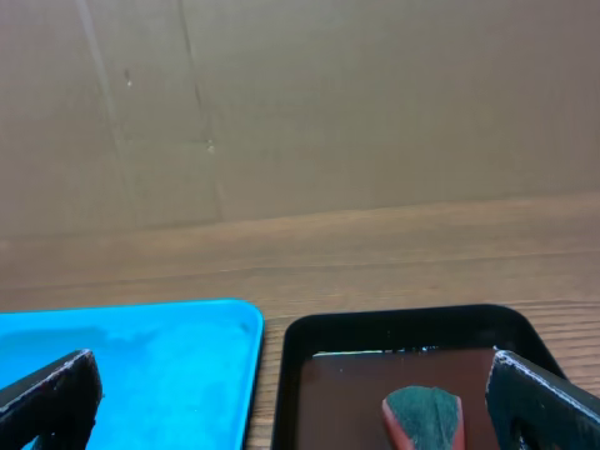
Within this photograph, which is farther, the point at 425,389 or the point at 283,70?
the point at 283,70

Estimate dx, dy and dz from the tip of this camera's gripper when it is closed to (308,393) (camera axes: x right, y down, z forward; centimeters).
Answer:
(0.8, 9.5, 21.7)

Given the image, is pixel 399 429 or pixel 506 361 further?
pixel 399 429

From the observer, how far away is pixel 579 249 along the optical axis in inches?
18.03

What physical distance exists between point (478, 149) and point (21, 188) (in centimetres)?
72.6

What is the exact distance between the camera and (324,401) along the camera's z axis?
0.303 m

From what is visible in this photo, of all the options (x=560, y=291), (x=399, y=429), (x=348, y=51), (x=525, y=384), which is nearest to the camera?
(x=525, y=384)

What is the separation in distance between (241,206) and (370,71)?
27.8 centimetres

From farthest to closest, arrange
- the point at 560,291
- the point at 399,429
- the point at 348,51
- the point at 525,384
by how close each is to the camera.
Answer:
the point at 348,51 → the point at 560,291 → the point at 399,429 → the point at 525,384

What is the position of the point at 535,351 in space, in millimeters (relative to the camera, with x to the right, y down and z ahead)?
(165, 89, 286)

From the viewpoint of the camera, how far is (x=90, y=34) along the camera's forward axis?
55.5 centimetres

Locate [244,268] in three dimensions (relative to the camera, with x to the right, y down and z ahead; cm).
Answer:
(-7.1, 5.4, 51.2)

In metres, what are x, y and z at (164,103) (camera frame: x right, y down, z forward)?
(-0.200, -0.179, 0.589)

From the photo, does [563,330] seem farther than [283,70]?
No

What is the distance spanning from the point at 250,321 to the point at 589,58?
547 mm

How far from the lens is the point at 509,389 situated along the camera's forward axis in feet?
0.286

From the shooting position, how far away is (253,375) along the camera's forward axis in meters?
0.322

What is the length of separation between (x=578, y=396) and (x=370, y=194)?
1.855 ft

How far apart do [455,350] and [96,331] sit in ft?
1.156

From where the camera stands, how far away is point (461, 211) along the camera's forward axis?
0.581 metres

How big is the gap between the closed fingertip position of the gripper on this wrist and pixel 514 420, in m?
0.049

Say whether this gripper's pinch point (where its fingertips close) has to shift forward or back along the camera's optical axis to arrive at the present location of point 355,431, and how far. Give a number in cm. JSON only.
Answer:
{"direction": "forward", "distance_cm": 18.3}

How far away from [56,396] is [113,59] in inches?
23.65

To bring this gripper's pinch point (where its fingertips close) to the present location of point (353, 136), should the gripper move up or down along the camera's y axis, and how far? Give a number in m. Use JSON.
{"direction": "up", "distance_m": 0.163}

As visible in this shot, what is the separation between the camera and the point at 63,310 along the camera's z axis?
1.450ft

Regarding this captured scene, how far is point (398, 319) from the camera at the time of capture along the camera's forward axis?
1.093 ft

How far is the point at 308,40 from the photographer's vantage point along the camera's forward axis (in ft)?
1.782
